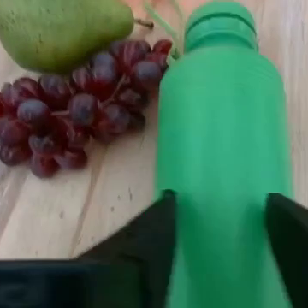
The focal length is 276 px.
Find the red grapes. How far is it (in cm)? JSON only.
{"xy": [55, 115], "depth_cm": 16.8}
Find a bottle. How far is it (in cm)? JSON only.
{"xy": [223, 154], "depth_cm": 10.9}
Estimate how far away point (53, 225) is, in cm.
17.4
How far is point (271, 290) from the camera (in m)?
0.097
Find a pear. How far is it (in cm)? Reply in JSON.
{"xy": [55, 31], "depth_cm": 17.0}
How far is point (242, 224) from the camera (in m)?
0.101
